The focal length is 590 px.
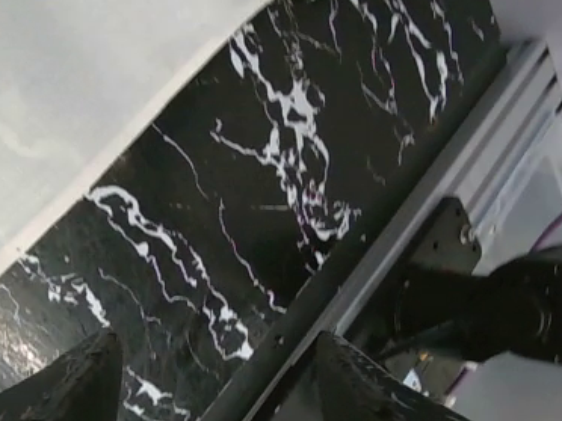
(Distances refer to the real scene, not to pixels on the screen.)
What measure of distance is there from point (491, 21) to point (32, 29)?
0.405 m

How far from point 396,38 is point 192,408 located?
0.992ft

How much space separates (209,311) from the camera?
1.121ft

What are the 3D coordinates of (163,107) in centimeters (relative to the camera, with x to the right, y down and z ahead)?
(-6.4, -5.5, 32.3)

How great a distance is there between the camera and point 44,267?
0.277 m

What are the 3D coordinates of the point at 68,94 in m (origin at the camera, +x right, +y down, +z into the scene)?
(-0.104, -0.057, 0.287)

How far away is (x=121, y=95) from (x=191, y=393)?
171 mm

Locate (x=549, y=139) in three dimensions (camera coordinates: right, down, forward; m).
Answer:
(0.262, -0.068, 0.609)

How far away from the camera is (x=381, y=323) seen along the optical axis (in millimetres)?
435

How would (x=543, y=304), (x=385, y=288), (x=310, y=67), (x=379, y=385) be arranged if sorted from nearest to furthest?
1. (x=379, y=385)
2. (x=543, y=304)
3. (x=310, y=67)
4. (x=385, y=288)

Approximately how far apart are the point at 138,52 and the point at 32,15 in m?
0.056

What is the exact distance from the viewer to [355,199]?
42.7 centimetres

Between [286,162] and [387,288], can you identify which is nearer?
[286,162]

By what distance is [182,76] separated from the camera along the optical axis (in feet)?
1.084

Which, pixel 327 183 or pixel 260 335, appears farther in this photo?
pixel 327 183

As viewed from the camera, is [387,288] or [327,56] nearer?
[327,56]

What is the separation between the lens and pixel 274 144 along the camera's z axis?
0.375m

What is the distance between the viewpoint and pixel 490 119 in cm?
54.1

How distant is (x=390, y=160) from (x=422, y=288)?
0.098 m

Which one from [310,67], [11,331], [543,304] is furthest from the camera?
[310,67]

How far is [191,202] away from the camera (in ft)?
1.096

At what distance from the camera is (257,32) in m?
0.367

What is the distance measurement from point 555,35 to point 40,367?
0.546 m
